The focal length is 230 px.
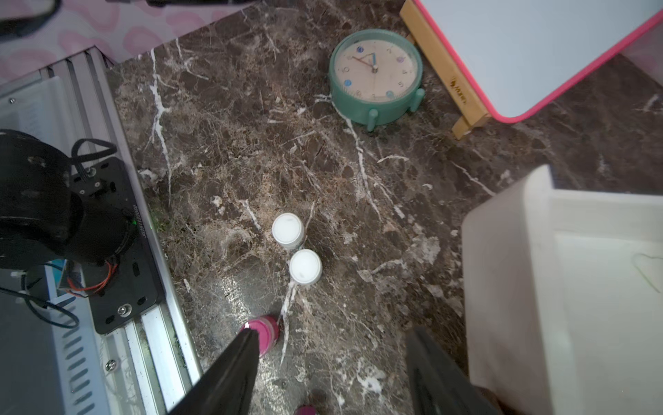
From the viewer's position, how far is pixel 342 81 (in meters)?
0.312

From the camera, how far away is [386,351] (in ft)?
0.797

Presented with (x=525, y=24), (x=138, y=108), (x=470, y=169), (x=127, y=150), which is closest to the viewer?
(x=525, y=24)

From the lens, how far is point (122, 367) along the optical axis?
0.792 feet

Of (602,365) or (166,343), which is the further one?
(166,343)

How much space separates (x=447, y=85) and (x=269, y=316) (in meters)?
0.330

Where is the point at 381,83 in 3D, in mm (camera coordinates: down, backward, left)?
(-155, -310, -70)

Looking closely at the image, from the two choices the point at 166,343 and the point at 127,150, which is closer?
the point at 166,343

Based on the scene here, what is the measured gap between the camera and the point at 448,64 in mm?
283

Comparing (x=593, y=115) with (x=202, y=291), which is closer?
(x=202, y=291)

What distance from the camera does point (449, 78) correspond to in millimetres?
283

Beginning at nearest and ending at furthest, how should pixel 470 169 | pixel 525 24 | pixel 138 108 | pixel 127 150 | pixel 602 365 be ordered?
1. pixel 602 365
2. pixel 525 24
3. pixel 470 169
4. pixel 127 150
5. pixel 138 108

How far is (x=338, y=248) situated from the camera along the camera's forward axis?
10.88 inches

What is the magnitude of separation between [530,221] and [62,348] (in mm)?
439

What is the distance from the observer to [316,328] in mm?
251

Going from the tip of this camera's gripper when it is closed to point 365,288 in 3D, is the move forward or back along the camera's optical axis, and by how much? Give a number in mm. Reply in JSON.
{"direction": "forward", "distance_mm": 167}

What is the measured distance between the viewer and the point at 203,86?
0.353m

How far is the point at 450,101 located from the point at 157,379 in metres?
0.480

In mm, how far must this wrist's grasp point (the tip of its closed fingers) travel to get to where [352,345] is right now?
174

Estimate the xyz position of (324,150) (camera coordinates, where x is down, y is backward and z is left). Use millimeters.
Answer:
(-73, -316, 6)

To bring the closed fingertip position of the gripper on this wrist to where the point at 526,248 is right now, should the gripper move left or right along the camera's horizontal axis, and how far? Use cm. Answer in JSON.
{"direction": "right", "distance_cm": 11.0}

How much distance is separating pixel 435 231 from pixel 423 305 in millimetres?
82

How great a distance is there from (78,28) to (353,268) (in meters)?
0.538

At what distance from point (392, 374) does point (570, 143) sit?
362mm

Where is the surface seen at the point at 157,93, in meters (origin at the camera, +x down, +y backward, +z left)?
(-0.163, -0.352, 0.260)

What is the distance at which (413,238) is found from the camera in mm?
277

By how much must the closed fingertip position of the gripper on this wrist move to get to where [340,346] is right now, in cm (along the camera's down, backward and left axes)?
(8.5, -15.0, -1.2)
